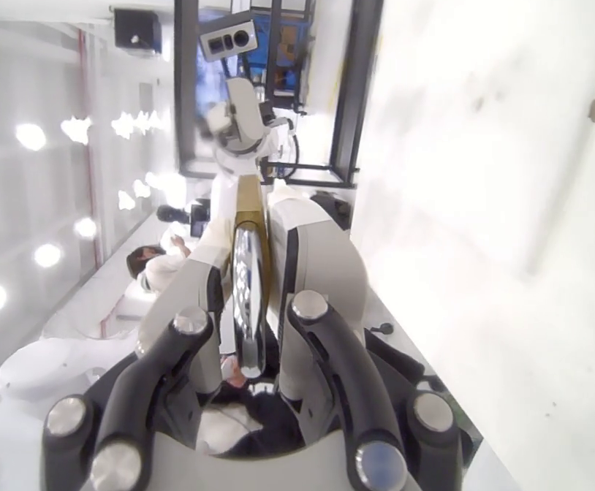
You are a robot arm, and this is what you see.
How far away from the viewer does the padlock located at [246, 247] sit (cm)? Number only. 10.5
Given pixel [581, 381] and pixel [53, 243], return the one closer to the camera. pixel [581, 381]
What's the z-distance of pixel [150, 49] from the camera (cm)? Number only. 387.6
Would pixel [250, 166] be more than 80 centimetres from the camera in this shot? no
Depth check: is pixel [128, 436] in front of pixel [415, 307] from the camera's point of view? yes
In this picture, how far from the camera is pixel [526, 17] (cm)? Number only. 25.6
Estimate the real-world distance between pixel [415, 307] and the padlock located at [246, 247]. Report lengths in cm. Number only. 34.2
